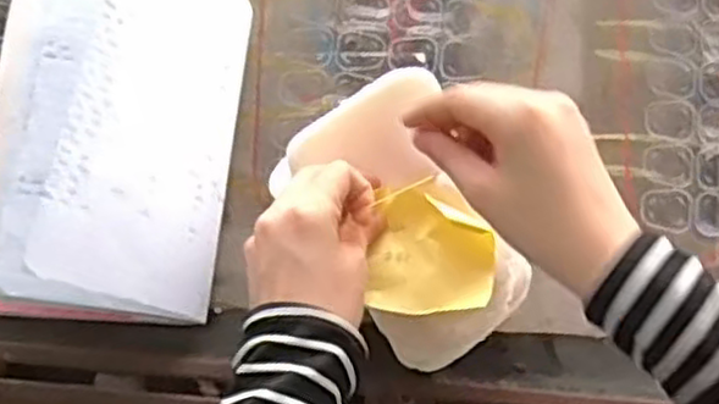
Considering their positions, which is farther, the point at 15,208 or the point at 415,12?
the point at 415,12

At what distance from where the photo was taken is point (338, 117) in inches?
20.41

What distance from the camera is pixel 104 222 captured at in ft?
1.96

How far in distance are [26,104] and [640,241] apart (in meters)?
0.46

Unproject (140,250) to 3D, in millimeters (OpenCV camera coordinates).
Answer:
(-150, 34, 610)

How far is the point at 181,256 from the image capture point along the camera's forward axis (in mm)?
634

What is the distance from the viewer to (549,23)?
28.26 inches

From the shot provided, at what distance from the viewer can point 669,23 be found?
707 mm

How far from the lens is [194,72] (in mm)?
646

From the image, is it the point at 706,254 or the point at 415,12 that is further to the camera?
the point at 415,12

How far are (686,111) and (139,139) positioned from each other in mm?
423

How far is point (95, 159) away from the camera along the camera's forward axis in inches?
23.34

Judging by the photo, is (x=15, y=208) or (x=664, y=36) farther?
(x=664, y=36)

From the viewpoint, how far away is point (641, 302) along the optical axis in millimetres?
399

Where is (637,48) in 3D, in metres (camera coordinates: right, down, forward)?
(0.229, -0.127, 0.705)

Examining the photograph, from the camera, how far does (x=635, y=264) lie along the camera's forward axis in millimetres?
401

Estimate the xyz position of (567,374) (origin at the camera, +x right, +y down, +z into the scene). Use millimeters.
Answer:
(158, 131, 644)

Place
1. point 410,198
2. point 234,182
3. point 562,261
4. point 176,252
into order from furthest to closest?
point 234,182, point 176,252, point 410,198, point 562,261

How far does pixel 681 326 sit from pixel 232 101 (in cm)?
40.3

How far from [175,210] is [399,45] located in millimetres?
232

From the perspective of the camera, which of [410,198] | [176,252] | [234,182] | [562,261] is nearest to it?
[562,261]

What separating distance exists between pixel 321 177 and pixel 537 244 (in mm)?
126

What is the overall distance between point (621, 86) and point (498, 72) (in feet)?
0.33
